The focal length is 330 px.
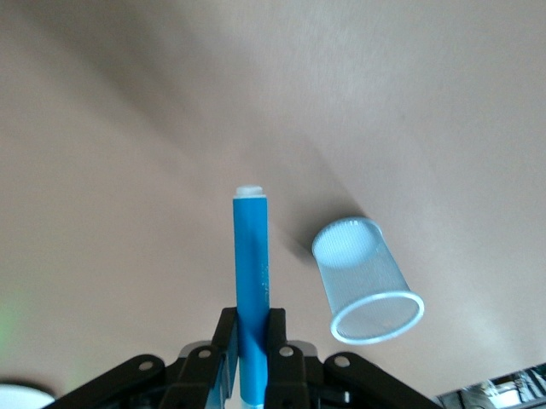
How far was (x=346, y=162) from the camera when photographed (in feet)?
0.985

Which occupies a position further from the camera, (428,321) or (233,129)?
(428,321)

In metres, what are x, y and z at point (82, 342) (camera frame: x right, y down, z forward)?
(-0.264, 0.187, 0.447)

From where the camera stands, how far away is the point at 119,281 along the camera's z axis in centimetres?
37.3

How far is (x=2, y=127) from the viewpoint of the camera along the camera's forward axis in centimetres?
24.3

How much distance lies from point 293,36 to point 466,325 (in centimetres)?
54.4

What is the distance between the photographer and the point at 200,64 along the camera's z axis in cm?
23.1

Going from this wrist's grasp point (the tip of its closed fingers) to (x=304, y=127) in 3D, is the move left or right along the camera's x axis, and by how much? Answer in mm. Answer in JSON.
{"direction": "right", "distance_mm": 35}

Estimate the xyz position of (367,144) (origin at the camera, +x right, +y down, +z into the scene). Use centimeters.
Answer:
(8.1, -5.4, 29.0)

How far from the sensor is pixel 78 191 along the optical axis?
288 millimetres

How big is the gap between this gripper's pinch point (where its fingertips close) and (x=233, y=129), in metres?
0.161

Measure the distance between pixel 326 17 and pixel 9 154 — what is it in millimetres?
261

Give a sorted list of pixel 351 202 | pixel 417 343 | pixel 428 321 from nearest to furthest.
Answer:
pixel 351 202 < pixel 428 321 < pixel 417 343

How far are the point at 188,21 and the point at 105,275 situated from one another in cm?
28.1

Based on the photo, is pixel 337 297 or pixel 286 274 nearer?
pixel 337 297

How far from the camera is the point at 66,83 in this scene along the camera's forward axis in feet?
0.751

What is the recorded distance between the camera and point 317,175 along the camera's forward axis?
1.004 feet

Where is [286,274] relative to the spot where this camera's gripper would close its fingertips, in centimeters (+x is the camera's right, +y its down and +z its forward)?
(2.4, 2.3, 23.4)

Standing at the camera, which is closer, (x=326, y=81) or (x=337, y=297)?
(x=326, y=81)

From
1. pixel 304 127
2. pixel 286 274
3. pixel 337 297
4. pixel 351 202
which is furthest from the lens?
pixel 286 274

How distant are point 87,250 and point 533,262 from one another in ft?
1.822

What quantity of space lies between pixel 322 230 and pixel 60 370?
45.4cm

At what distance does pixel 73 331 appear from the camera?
42.6 cm

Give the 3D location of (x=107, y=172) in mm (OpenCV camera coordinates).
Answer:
(-142, -28, 279)

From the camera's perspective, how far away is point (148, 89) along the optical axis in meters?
0.238

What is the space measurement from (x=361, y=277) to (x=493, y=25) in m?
0.220

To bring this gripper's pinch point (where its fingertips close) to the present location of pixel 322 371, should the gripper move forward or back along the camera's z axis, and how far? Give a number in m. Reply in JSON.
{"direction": "back", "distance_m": 0.052}
